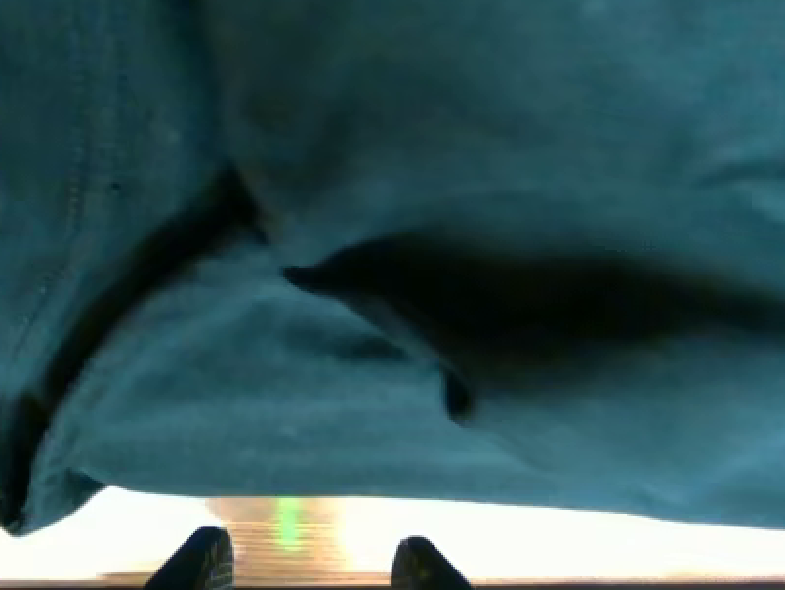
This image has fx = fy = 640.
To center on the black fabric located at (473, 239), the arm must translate right.
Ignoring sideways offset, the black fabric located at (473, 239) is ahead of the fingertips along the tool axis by 7.7cm.
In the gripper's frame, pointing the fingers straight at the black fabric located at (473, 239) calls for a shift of 3.9cm right and 2.6cm up.
